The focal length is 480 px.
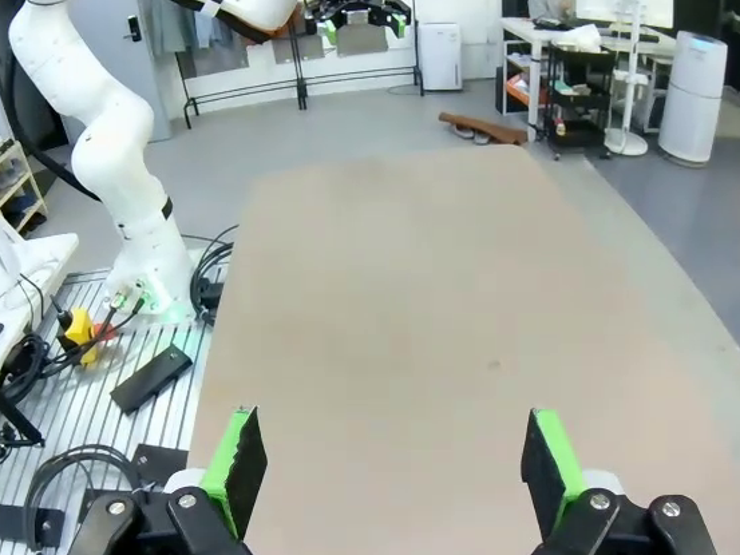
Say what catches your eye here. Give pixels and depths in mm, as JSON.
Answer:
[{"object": "bare table", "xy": [448, 312], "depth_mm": 630}]

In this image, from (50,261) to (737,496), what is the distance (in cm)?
134.2

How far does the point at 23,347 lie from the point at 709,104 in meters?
3.503

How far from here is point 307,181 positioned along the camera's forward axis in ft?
3.153

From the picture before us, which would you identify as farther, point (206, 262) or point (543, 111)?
point (543, 111)

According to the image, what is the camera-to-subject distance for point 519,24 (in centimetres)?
296.9

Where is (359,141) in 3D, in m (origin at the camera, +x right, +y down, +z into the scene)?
(-0.073, -0.932, 3.231)

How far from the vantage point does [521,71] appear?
321.5 cm

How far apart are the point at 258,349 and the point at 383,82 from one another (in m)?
3.958

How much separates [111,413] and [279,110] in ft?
11.984

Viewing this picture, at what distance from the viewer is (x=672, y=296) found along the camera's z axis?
1823 millimetres

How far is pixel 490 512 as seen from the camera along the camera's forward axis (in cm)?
41.4

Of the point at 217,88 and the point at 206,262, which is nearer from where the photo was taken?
the point at 206,262

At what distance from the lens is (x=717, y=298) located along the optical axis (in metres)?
1.775

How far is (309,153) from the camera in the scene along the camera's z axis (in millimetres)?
3153

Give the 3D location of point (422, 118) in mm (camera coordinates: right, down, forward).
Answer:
(390, -1191, 3491)

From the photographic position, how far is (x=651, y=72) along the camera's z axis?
2723mm

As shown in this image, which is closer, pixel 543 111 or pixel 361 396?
pixel 361 396
